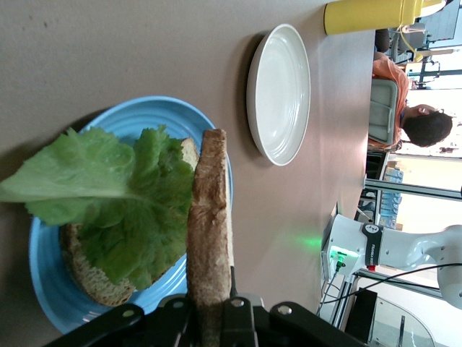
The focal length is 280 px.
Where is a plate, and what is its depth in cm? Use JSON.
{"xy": [278, 83], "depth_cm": 44.1}
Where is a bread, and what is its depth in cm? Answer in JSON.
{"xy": [90, 278], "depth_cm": 19.5}
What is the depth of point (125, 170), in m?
0.186
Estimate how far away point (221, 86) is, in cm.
32.6
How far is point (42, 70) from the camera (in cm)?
17.1
